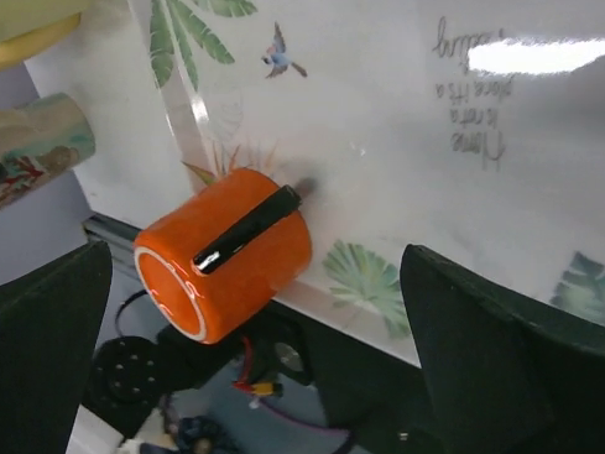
**Question:** Would a gripper moving from the orange mug at column 217, row 257 to the yellow handle at column 22, row 47 need to go rightward in the frame?
**Answer:** no

**Question:** If the yellow handle at column 22, row 47 is handed over to where the orange mug at column 217, row 257 sits, which way does it travel in the image, left or right?
**Answer:** right

